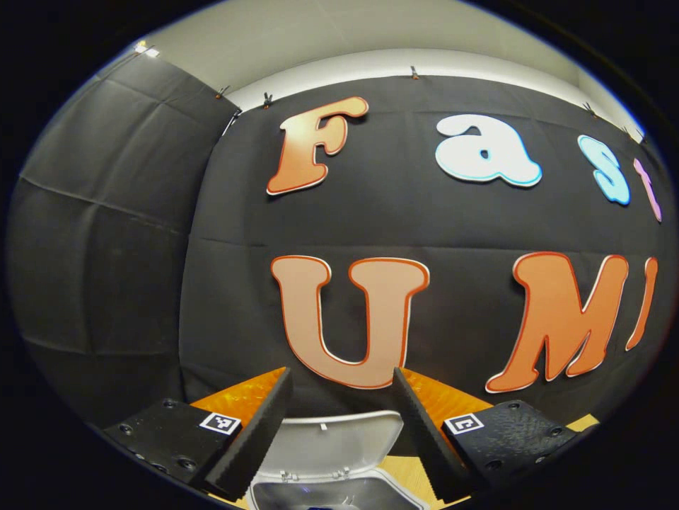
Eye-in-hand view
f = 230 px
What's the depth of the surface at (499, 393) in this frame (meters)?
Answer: 0.269 meters
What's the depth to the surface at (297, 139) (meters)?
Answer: 0.504 meters
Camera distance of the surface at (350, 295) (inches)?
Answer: 15.5 inches
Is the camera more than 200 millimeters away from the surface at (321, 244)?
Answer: Yes
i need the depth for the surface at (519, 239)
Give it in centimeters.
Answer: 29.0 centimeters
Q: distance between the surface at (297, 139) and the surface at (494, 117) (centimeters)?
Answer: 48.0 centimeters
